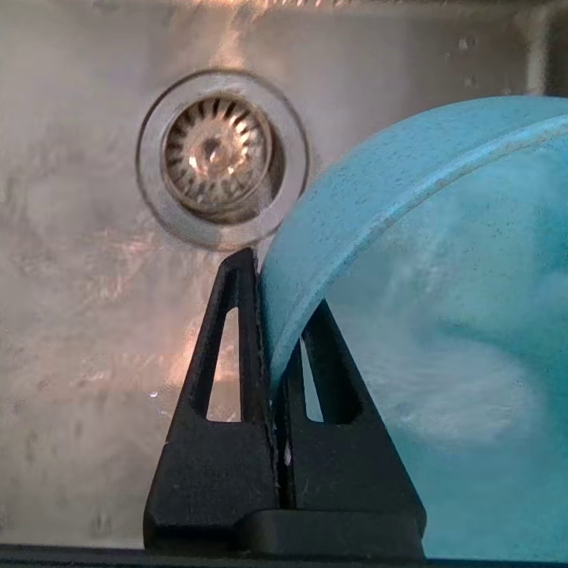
What's the distance to the round drain strainer at 217,148 from the camera position?
a. 12 cm
b. 20 cm
c. 57 cm
d. 34 cm
Answer:
d. 34 cm
How much distance lies between the round drain strainer at 217,148 and the teal bowl at 497,241, point to point?
a. 44 cm
b. 21 cm
Answer:
b. 21 cm
Does a 3 cm opening suffice to grasp the round drain strainer at 217,148 across its width?
a. Yes
b. No
Answer:
b. No
